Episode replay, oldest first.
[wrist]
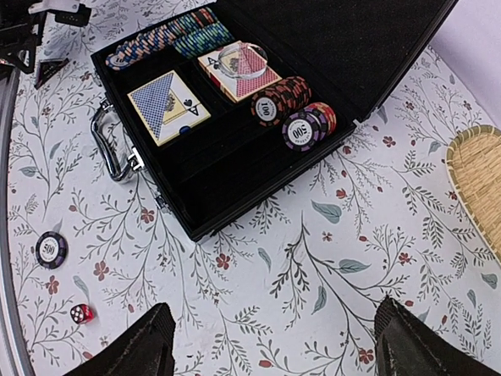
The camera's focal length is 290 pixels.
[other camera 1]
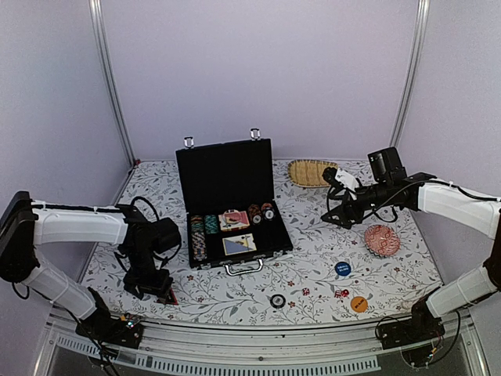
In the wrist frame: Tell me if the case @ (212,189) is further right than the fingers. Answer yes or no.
no
